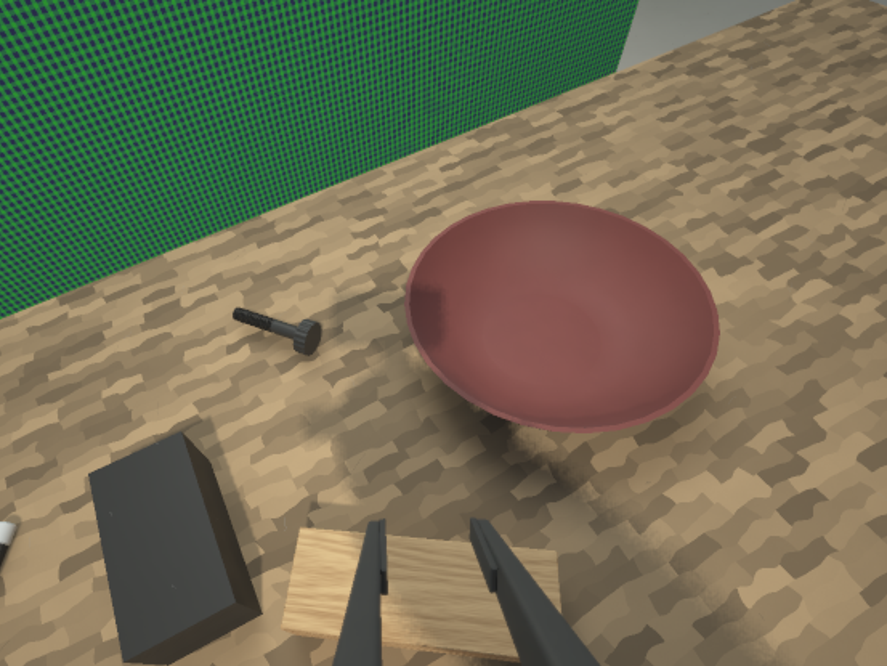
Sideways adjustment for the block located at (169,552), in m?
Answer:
0.108 m to the left.
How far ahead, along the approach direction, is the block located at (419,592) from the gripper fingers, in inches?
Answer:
4.0 in.
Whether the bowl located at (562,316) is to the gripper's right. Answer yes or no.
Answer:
Yes.
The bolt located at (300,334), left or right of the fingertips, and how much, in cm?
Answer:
Probably 6.0 cm to the left.
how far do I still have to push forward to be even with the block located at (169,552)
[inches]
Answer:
Around 4.5 in forward.
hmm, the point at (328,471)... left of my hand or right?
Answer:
From what I can see, left.
